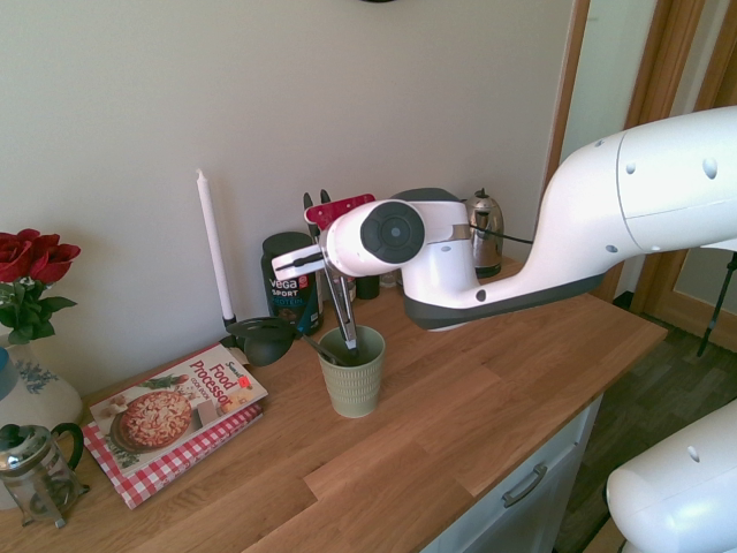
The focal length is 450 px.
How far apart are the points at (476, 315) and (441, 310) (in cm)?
4.2
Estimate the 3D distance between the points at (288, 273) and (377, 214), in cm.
20.0
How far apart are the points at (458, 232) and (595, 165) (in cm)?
19.0
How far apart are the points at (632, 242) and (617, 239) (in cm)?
1.5
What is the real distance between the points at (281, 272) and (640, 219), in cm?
45.4
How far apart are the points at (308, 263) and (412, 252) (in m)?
0.183
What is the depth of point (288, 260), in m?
0.642
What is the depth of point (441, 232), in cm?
54.7
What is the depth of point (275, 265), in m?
0.678
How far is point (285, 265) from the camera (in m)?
0.626
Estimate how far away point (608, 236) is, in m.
0.414
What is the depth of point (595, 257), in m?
0.434
